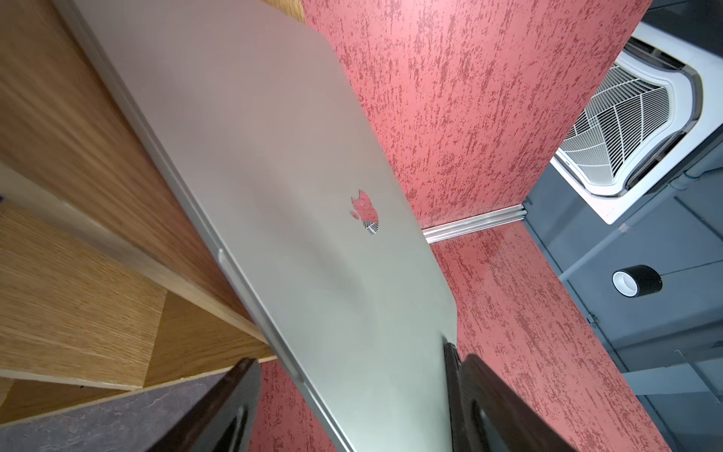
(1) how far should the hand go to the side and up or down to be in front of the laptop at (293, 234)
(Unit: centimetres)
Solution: left: 3.0 / up: 3.2
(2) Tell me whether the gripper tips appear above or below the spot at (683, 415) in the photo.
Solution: above
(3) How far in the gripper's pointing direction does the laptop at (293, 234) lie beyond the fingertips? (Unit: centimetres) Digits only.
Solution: 3.8
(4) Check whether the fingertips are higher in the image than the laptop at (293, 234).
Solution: no
